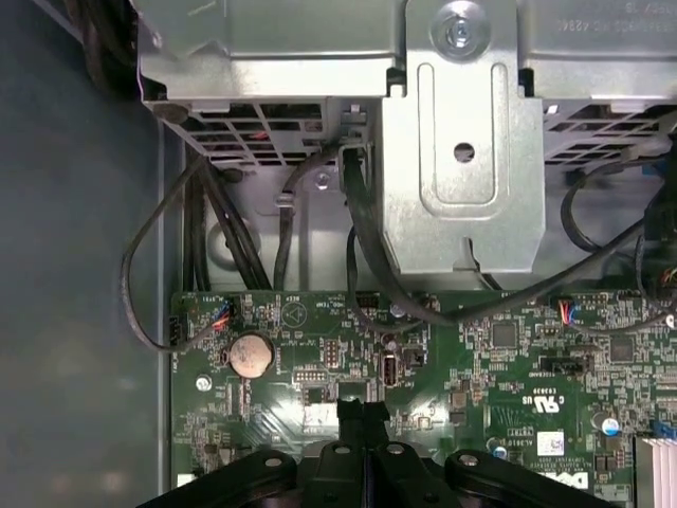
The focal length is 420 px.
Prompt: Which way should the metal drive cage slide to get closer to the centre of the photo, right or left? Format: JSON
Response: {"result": "left"}

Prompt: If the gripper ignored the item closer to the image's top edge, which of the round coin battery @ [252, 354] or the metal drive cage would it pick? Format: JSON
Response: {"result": "the round coin battery"}

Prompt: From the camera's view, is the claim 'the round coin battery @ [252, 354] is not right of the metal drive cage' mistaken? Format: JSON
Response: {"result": "no"}

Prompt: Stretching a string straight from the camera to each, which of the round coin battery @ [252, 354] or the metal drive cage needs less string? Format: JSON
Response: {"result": "the metal drive cage"}

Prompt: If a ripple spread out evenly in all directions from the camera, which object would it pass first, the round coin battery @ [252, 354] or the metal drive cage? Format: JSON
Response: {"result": "the metal drive cage"}

